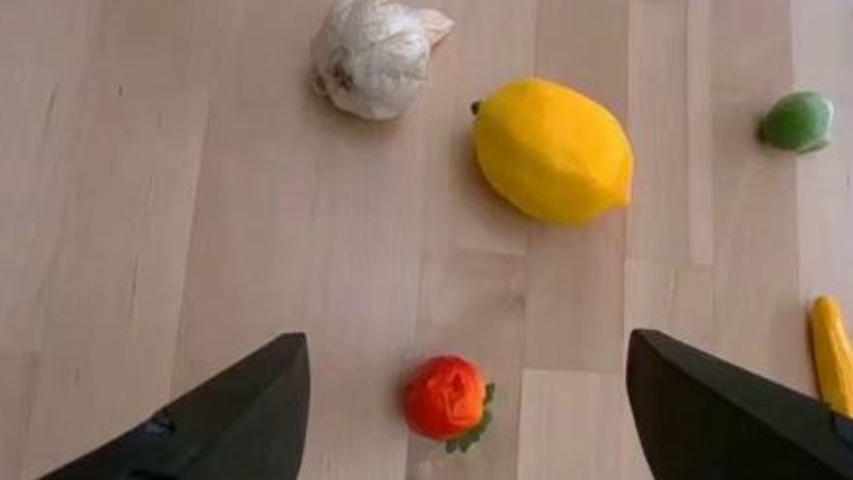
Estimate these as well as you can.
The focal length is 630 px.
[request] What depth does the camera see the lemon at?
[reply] ~0.236 metres
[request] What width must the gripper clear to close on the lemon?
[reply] ~0.061 metres
